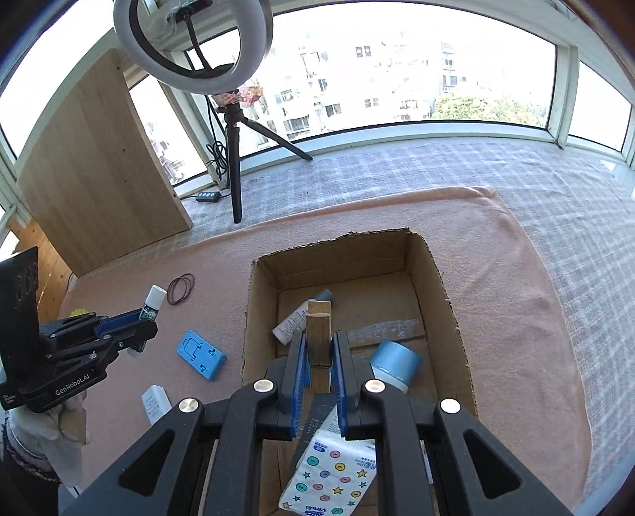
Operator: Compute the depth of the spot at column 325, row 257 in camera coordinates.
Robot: 248mm.
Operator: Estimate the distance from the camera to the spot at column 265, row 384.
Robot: 73mm.
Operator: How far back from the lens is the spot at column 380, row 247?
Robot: 240mm.
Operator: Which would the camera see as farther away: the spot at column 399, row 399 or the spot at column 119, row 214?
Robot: The spot at column 119, row 214.
